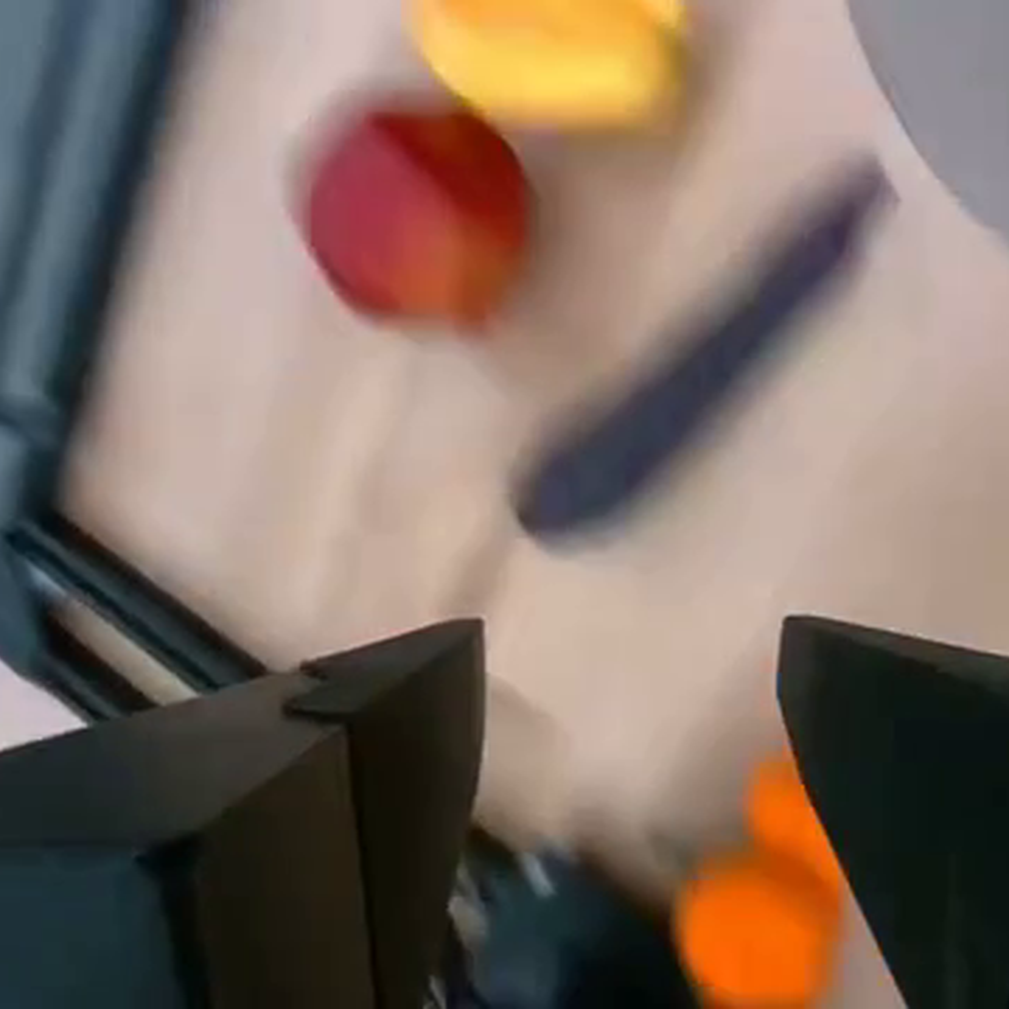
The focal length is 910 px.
[request] How about the red apple, does it exceed 0.1 metres across?
[reply] Nope
[request] Tell me the distance between the camera and the red apple. (Unit: metres)
[reply] Approx. 0.323 metres
